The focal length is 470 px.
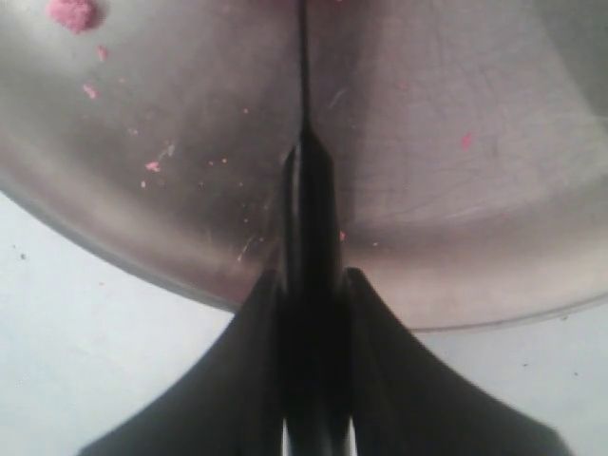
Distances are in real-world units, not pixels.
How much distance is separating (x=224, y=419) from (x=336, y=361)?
0.024m

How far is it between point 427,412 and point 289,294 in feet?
0.165

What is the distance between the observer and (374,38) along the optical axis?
113mm

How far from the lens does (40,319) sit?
0.150 metres

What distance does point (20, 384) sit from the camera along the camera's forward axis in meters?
0.160

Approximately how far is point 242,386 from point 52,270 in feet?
0.320

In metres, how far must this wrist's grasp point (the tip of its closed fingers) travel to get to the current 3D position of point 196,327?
0.048

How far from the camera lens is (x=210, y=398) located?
69 millimetres

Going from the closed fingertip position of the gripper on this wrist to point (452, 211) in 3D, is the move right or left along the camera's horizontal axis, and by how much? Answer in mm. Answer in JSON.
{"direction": "right", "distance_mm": 39}

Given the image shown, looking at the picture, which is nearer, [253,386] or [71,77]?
[253,386]

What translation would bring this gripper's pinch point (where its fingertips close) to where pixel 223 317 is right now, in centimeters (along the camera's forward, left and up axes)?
(3.0, 2.7, -0.1)

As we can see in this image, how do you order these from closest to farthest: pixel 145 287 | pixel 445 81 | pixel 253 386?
pixel 253 386 → pixel 445 81 → pixel 145 287

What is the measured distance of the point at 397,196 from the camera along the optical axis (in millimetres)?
128

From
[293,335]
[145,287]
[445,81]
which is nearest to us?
[293,335]

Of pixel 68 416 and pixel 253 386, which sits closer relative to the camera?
pixel 253 386

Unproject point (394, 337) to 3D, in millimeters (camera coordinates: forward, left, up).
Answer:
(85, -16, -23)

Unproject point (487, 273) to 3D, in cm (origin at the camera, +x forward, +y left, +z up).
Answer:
(13.0, -5.1, -1.8)

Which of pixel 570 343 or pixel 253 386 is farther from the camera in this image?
pixel 570 343

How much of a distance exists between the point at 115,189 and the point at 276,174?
4.2 centimetres

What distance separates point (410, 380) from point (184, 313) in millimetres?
95

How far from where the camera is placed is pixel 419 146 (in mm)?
123

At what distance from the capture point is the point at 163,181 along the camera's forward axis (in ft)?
0.410

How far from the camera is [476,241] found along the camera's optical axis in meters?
0.131

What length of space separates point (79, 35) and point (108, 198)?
40 millimetres

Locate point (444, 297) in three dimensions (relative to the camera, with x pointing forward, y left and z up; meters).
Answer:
(0.131, -0.039, -0.025)

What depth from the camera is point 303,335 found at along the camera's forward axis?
0.097 meters

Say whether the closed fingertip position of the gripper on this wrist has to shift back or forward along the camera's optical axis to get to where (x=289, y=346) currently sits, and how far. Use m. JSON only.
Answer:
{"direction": "back", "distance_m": 0.031}
